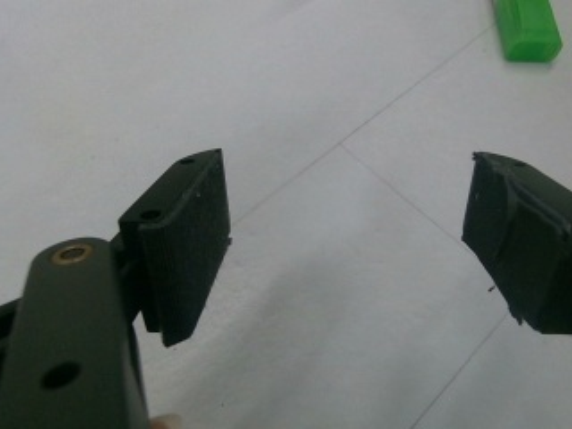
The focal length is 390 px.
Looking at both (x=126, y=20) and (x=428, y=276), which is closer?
(x=428, y=276)

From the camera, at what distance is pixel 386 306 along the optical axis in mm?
132

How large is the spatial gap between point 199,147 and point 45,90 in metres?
0.089

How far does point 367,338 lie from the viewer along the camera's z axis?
0.127m

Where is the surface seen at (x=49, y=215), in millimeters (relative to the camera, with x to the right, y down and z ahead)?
(-94, 0, 163)

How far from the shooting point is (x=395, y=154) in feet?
0.526

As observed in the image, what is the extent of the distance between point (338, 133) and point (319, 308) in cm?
7.7

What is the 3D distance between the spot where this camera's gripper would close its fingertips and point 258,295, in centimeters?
5.2

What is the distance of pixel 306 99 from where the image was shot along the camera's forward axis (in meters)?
0.180

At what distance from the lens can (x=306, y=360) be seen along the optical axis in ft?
0.414

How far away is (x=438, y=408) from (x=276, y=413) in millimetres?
50

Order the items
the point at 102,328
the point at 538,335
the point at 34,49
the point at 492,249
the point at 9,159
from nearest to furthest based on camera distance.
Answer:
the point at 102,328, the point at 492,249, the point at 538,335, the point at 9,159, the point at 34,49

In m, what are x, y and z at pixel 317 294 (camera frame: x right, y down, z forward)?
(0.011, 0.028, 0.136)

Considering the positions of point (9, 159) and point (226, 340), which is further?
point (9, 159)

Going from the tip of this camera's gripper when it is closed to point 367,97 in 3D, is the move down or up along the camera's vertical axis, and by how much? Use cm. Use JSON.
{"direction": "up", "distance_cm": 5.0}

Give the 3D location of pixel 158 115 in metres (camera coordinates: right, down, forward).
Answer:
(-0.058, -0.045, 0.184)

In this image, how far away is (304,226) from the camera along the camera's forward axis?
0.489 ft

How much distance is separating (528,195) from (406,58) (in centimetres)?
12.9

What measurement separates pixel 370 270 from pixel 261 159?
0.065 m

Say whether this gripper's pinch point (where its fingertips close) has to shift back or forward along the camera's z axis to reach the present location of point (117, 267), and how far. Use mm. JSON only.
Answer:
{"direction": "back", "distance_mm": 30}

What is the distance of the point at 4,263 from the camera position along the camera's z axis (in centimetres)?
15.4

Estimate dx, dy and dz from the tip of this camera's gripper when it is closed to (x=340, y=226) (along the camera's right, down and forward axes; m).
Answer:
(0.006, 0.009, 0.041)

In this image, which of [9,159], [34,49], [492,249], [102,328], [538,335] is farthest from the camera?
[34,49]

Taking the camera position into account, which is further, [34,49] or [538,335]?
[34,49]

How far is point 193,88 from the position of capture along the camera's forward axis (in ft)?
0.623

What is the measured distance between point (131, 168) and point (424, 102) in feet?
0.433

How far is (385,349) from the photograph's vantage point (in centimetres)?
12.5
